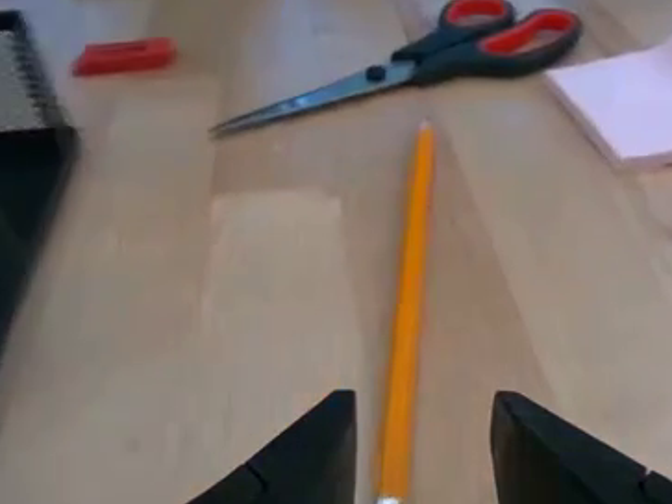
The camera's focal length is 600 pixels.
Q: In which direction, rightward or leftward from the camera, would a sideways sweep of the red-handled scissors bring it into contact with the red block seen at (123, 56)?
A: leftward
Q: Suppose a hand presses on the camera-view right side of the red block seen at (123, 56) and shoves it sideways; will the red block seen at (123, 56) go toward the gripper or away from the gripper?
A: away from the gripper
